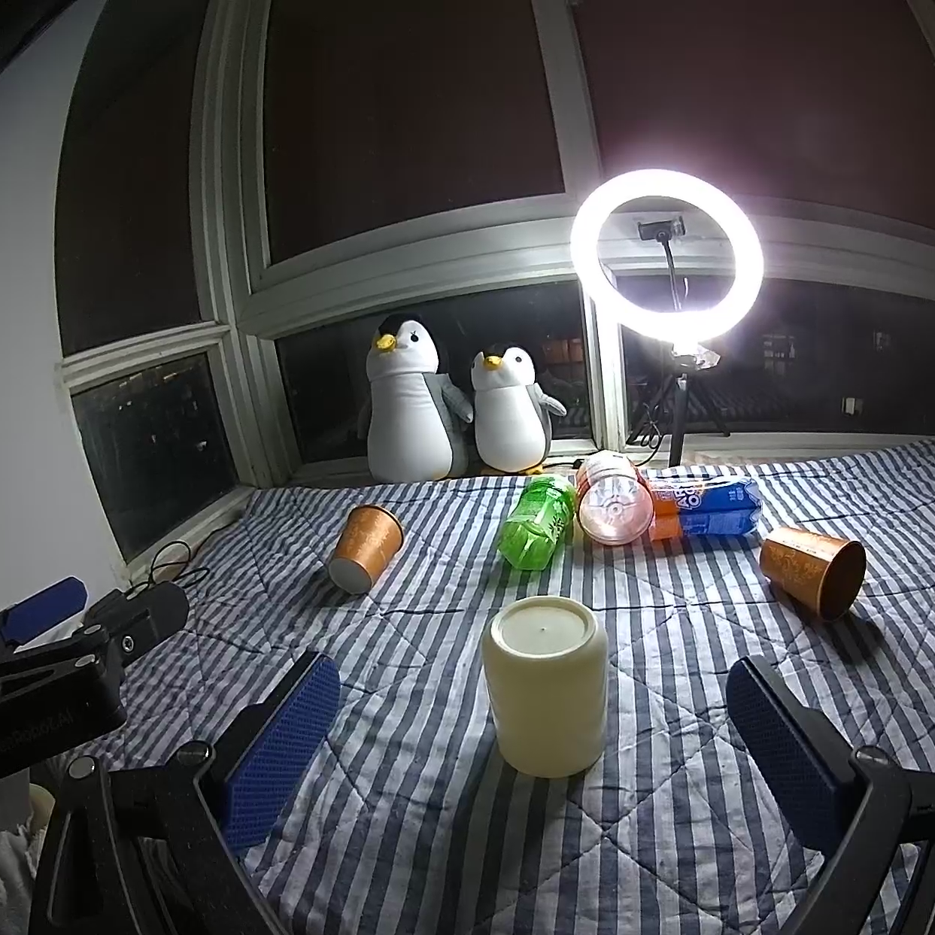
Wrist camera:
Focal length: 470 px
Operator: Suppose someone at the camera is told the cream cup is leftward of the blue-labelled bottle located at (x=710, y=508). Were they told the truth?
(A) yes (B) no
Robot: (A)
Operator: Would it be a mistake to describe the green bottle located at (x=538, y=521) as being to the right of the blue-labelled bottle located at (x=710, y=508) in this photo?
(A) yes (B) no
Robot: (A)
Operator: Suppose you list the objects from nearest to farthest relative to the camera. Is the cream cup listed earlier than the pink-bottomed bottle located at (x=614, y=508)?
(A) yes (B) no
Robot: (A)
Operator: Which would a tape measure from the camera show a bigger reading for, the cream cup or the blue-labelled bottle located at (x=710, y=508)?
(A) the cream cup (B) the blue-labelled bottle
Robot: (B)
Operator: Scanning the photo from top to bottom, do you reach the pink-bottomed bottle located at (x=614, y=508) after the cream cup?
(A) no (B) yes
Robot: (A)
